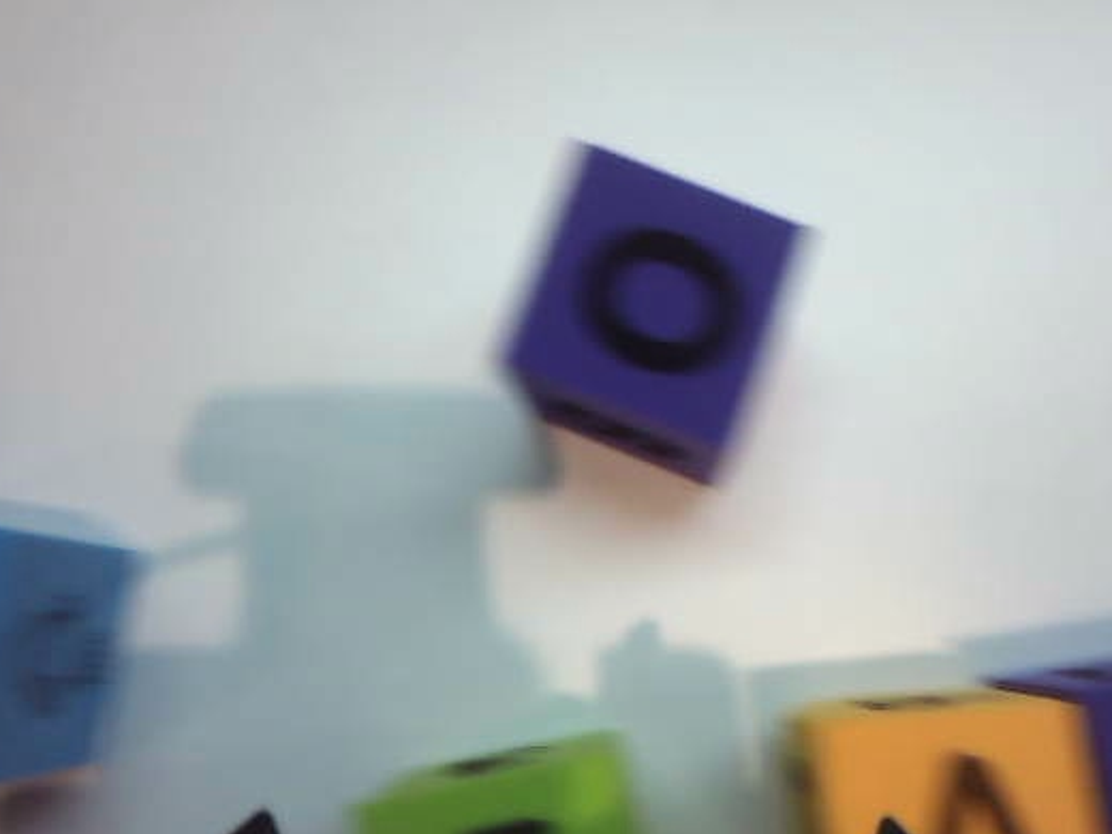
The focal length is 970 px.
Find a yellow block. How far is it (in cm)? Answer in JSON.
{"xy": [984, 773], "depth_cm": 17.9}
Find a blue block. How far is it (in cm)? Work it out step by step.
Location: (48, 578)
Edges: (50, 512), (50, 770)
Apparent size = 770 - 512 = 258 px
True size ≈ 6.1 cm
Depth = focal length · true size / apparent size = 970 · 6.1 / 258 = 22.9 cm
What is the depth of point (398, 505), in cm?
23.5
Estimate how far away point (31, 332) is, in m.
0.239
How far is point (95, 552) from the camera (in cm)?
22.3
